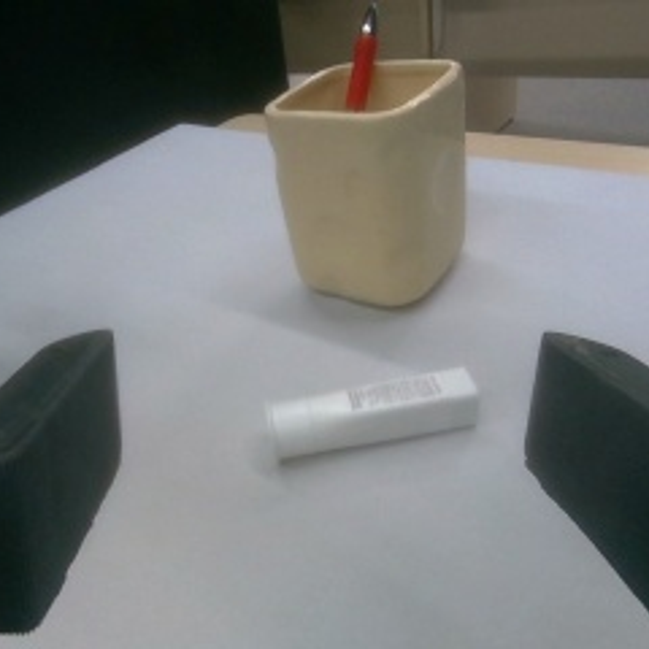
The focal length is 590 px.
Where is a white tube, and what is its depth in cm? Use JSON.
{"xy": [423, 404], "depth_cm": 24.4}
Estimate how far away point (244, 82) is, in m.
1.467
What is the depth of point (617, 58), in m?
1.479
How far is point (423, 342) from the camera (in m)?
0.304
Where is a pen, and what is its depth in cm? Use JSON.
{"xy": [369, 39], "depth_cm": 31.2}
